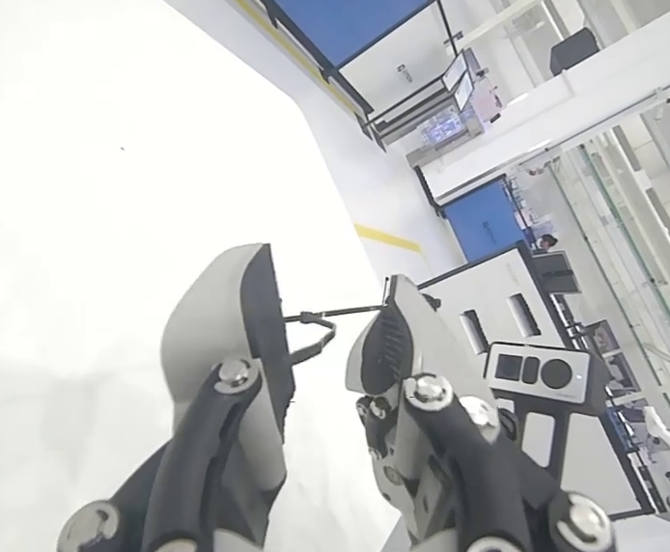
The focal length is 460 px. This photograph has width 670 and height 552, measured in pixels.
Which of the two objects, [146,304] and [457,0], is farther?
[457,0]

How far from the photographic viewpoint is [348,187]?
2644mm

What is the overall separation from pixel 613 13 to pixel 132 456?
5.717 meters

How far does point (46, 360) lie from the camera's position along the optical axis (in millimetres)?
209

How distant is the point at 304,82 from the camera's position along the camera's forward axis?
9.125 feet

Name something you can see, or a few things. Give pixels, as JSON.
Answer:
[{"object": "zip tie", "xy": [321, 312]}]

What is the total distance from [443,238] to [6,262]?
13.853ft

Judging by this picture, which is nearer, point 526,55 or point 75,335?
point 75,335

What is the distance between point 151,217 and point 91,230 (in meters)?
0.053

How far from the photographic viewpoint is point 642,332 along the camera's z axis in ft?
16.480

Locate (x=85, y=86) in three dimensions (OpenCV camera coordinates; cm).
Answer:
(-17.6, -13.3, 30.8)

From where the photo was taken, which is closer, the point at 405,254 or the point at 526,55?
the point at 405,254

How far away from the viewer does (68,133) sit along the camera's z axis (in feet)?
0.912

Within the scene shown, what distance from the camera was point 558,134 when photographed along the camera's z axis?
3556mm

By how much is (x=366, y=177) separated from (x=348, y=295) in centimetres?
259.2

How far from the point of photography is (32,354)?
8.07 inches

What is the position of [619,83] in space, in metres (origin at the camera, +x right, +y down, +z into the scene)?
(2.180, -1.479, 3.321)

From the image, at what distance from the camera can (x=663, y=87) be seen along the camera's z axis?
125.52 inches
